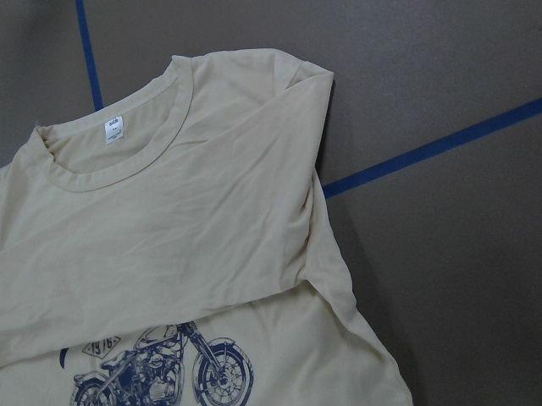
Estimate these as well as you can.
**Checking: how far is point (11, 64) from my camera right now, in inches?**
17.8 inches

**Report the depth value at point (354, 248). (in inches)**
11.2 inches

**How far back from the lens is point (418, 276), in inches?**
10.5 inches

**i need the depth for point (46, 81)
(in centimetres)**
42.6 centimetres

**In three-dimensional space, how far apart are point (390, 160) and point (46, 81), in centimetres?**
37.4 centimetres

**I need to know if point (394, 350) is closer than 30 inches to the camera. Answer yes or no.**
yes

